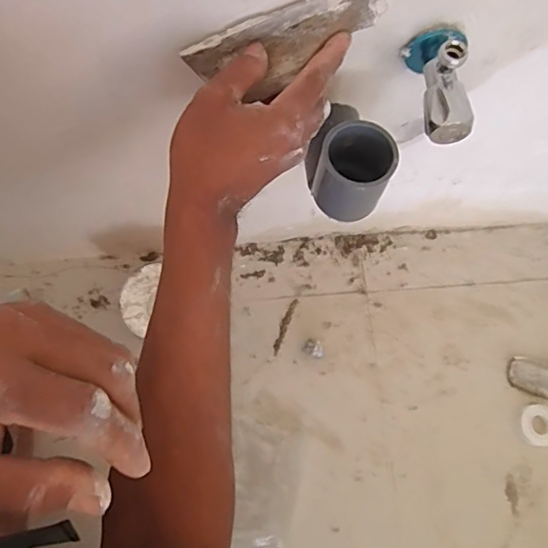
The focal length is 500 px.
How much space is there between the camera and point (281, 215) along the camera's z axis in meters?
0.678

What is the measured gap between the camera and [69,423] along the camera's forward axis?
0.196 metres

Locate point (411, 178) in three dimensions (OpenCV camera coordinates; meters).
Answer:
(0.165, -0.114, 0.594)

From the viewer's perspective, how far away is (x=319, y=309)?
0.723 metres

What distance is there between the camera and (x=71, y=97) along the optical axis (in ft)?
1.325

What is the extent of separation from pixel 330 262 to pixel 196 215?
44.2 centimetres

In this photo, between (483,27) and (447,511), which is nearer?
(483,27)

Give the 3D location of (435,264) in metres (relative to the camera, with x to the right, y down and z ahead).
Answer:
(0.242, -0.014, 0.745)

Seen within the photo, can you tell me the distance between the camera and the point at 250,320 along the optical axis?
0.713 meters

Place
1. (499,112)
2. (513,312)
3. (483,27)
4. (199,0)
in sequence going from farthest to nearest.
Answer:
(513,312)
(499,112)
(483,27)
(199,0)

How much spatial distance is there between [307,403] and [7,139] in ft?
1.531

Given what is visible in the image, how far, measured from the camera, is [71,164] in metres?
0.493

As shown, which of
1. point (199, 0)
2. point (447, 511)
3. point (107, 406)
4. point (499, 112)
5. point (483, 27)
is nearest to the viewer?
point (107, 406)

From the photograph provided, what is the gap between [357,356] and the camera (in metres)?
0.699

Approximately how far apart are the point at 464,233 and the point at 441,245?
0.144 feet

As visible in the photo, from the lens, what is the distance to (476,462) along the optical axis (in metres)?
0.656

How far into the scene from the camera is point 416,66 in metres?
0.388

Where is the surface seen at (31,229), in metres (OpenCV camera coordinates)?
(-0.296, -0.055, 0.617)

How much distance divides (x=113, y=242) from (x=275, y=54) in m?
0.431

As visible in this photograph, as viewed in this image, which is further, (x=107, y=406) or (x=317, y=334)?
(x=317, y=334)

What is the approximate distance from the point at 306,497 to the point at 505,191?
1.547ft

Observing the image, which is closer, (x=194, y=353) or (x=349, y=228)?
(x=194, y=353)

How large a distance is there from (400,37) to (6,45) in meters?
0.283
